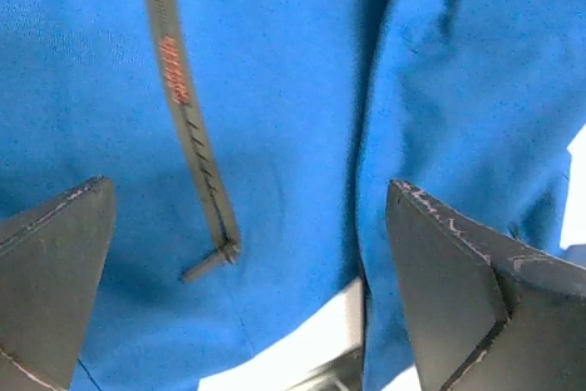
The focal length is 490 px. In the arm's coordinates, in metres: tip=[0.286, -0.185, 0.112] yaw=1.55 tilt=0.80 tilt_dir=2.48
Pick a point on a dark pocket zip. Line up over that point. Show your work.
Dark pocket zip: pixel (181, 87)
Where the gripper would land: (157, 131)
Gap right in the image ≈ 0.013 m
Gap up in the image ≈ 0.018 m
Image right, in the arm's axes = (cos(yaw), sin(yaw)) = (cos(1.55), sin(1.55)) = (0.021, 1.000)
Image up, in the arm's axes = (-sin(yaw), cos(yaw)) = (-1.000, 0.021)
Move = gap right × image right + gap up × image up = 0.013 × (0.021, 1.000) + 0.018 × (-1.000, 0.021) = (-0.018, 0.013) m
Target = tip + move = (0.286, -0.185) + (-0.018, 0.013) = (0.268, -0.172) m
Length of the move = √((-0.018)² + 0.013²) = 0.022 m
Lined up to begin with (within 0.02 m)? 0.022 ≥ 0.02, so no
